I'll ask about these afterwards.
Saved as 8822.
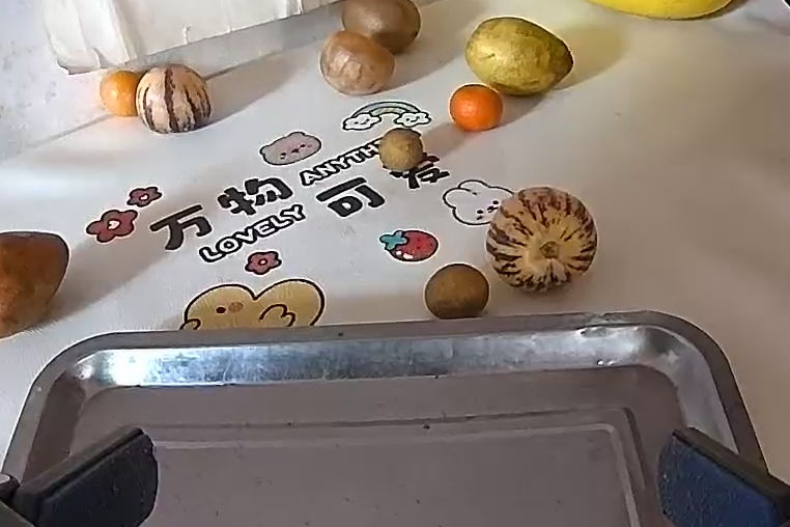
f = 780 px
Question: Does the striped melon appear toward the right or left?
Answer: right

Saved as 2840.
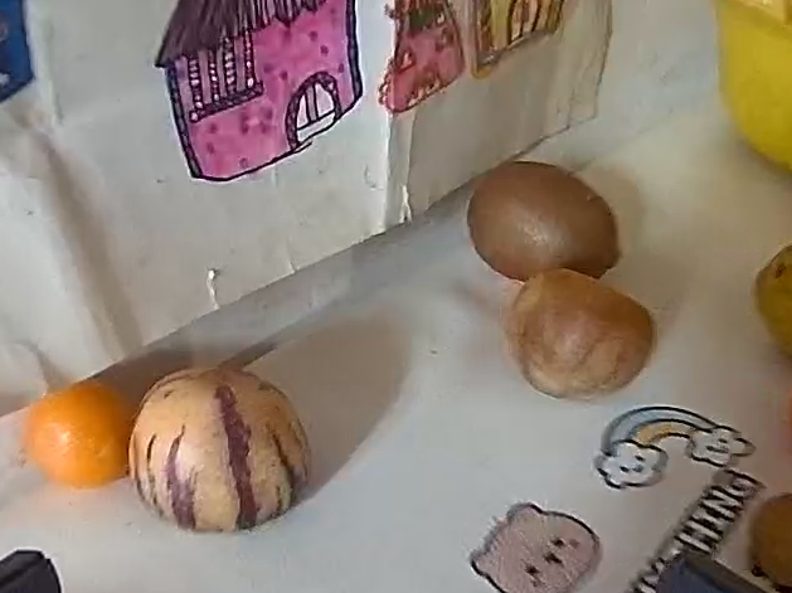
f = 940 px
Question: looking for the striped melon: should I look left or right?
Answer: left

